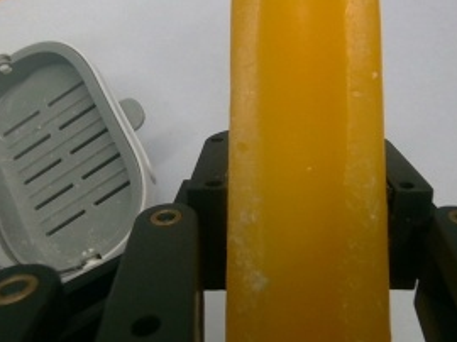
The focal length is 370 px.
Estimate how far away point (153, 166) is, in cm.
23.7
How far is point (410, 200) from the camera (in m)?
0.080
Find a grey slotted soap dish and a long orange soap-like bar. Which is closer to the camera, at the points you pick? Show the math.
Grey slotted soap dish: pixel (39, 161), depth ≈ 20.3 cm
Long orange soap-like bar: pixel (305, 68), depth ≈ 7.6 cm
Compare the depths: 7.6 < 20.3
Answer: long orange soap-like bar
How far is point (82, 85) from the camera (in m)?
0.206
